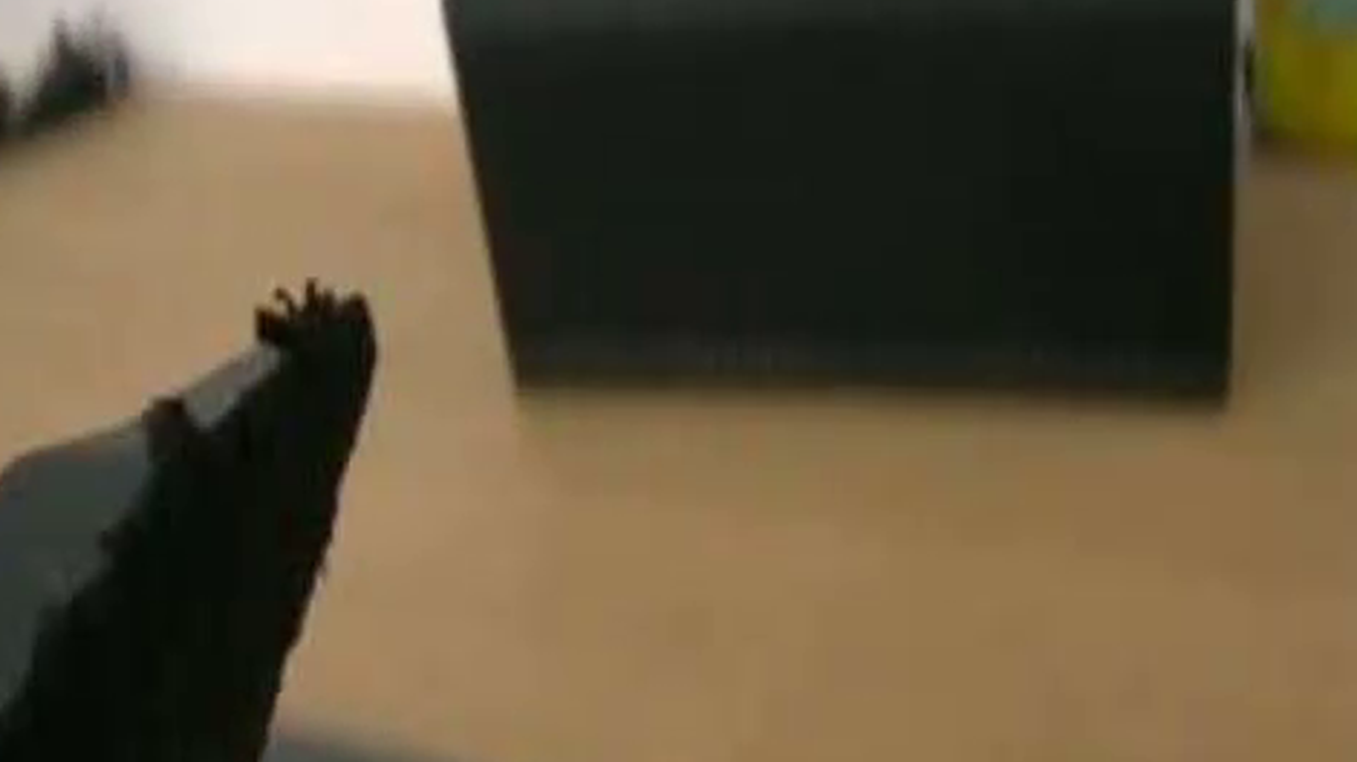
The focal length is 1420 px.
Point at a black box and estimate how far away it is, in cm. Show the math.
Position in the image: (838, 96)
Endpoints: (460, 95), (1237, 95)
Span in the image = 1237 - 460 = 777 px
Real span ≈ 19.5 cm
Depth = focal length × real span / span in the image = 1420 × 19.5 / 777 = 35.6 cm
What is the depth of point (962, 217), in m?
0.35
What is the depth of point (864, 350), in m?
0.37
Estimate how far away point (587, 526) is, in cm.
36.3
